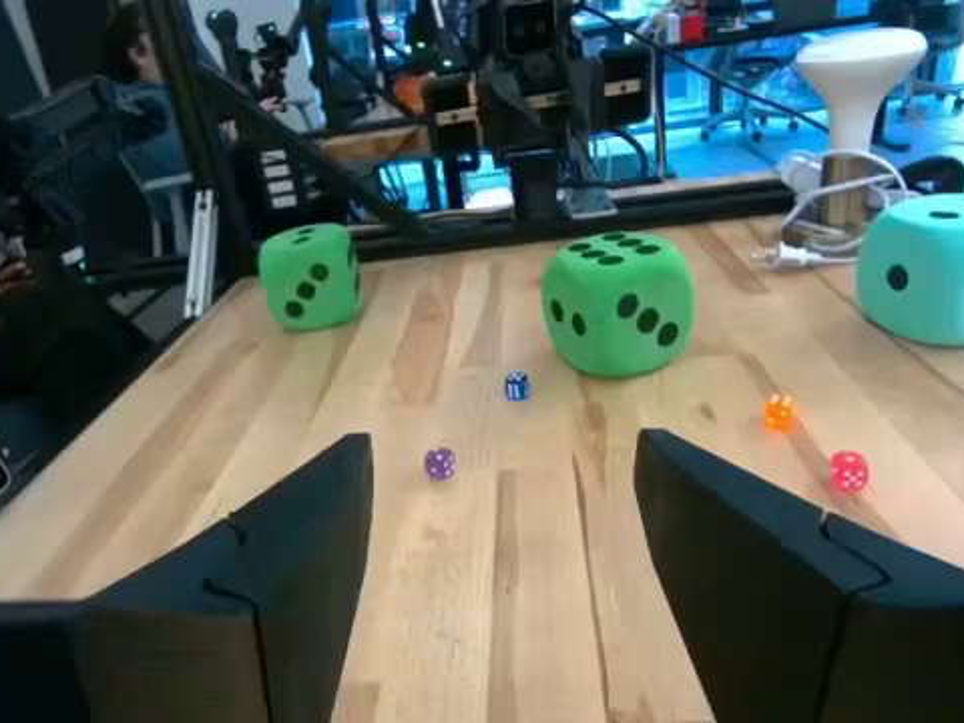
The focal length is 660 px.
Q: Is the small purple die at (x=440, y=460) positioned on the right or on the left of the teal die at (x=962, y=252), as seen in the image?
A: left
Q: Using the small purple die at (x=440, y=460) as the origin, is the teal die at (x=962, y=252) up or down along the image's vertical axis?
A: up
Q: Would a 100 mm advance along the gripper axis move the fingertips beyond the level of the small purple die at (x=440, y=460)? True or false?
A: false
